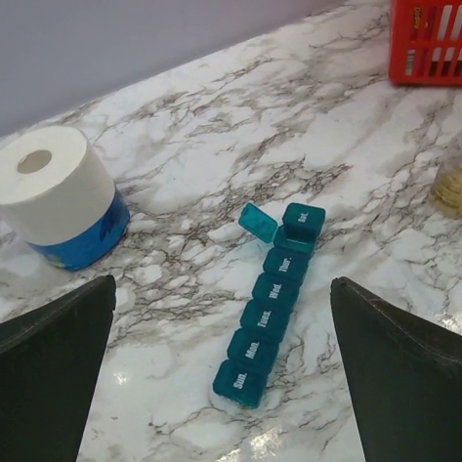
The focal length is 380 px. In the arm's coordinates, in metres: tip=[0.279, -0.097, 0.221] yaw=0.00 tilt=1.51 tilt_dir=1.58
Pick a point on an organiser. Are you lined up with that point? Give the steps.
Organiser: pixel (240, 380)
Where the gripper would land if lowered straight down: (265, 409)
Error right in the picture: about -0.018 m
Error up in the picture: about 0.017 m
Picture right, in the arm's axes = (cos(yaw), sin(yaw)) = (cos(0.00), sin(0.00)) = (1.000, 0.000)
Picture up, in the arm's axes = (-sin(yaw), cos(yaw)) = (0.000, 1.000)
Move = error right * picture right + error up * picture up = -0.018 * (1.000, 0.000) + 0.017 * (0.000, 1.000) = (-0.018, 0.017) m
New position = tip + move = (0.279, -0.097) + (-0.018, 0.017) = (0.261, -0.080) m
Distance to move = sqrt((-0.018)^2 + 0.017^2) = 0.025 m
Lined up (within 0.02 m)? 0.025 >= 0.02, so no
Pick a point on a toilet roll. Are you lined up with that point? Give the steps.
Toilet roll: pixel (47, 185)
Where the gripper would land if lowered straight down: (265, 409)
Error right in the picture: about -0.178 m
Error up in the picture: about 0.166 m
Picture right, in the arm's axes = (cos(yaw), sin(yaw)) = (cos(0.00), sin(0.00)) = (1.000, 0.000)
Picture up, in the arm's axes = (-sin(yaw), cos(yaw)) = (0.000, 1.000)
Move = error right * picture right + error up * picture up = -0.178 * (1.000, 0.000) + 0.166 * (0.000, 1.000) = (-0.178, 0.166) m
New position = tip + move = (0.279, -0.097) + (-0.178, 0.166) = (0.101, 0.069) m
Distance to move = sqrt((-0.178)^2 + 0.166^2) = 0.243 m
Lined up (within 0.02 m)? 0.243 >= 0.02, so no
